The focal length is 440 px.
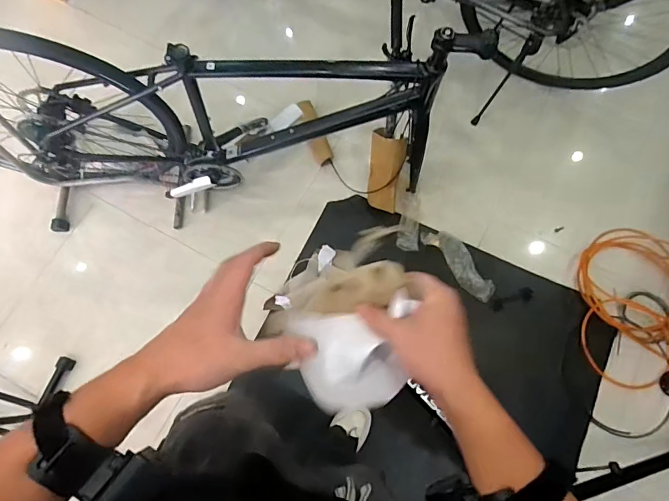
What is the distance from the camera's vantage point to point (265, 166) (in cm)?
150.4

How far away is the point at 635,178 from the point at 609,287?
46.3 cm

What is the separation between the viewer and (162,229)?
4.884ft

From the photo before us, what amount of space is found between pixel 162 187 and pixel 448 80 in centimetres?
115.6

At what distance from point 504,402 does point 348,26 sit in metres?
1.576

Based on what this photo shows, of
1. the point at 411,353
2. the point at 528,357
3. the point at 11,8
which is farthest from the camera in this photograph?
the point at 11,8

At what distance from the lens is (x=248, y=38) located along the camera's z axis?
1.785 meters

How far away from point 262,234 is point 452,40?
2.831 ft

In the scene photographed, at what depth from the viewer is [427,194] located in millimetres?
1506

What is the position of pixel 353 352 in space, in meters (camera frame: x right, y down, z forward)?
(0.017, 0.095, 0.411)

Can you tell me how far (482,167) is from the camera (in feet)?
5.478

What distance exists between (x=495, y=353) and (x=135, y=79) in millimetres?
1301

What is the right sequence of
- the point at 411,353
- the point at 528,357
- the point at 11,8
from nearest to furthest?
the point at 411,353
the point at 528,357
the point at 11,8

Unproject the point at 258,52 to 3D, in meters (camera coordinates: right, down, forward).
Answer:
(-0.312, -0.813, 1.807)

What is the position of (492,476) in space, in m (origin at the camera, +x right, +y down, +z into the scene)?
(0.118, 0.168, 0.327)

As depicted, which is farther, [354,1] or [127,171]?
[354,1]

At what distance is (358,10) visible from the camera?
186.9 cm

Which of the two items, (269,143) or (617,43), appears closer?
(269,143)

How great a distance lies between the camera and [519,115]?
1715 mm

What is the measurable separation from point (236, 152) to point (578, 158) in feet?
3.889

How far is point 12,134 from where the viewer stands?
1248mm

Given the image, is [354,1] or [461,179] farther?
[354,1]

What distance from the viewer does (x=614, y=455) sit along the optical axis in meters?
1.320
